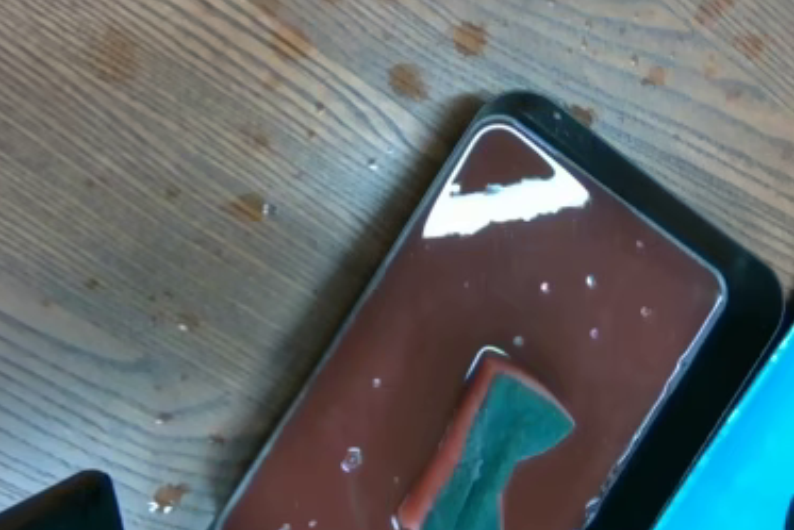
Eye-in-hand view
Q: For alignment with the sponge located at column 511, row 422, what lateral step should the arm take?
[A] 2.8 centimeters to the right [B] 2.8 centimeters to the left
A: A
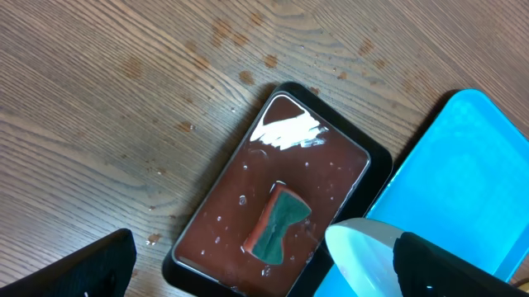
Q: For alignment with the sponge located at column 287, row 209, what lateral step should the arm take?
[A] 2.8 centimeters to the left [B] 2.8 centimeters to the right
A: B
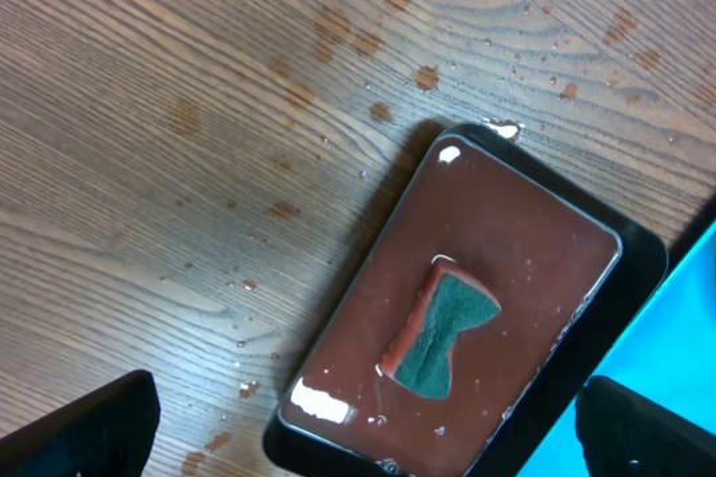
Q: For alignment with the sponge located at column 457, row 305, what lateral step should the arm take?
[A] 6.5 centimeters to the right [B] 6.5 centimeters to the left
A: A
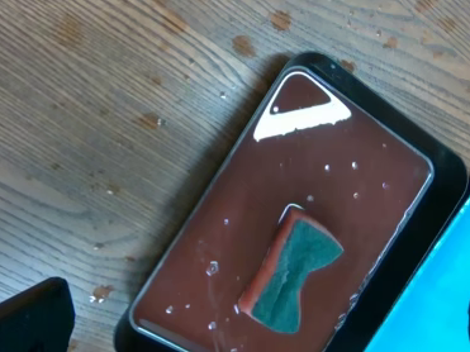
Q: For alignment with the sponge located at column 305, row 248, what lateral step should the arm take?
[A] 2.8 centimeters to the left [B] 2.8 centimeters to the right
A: B
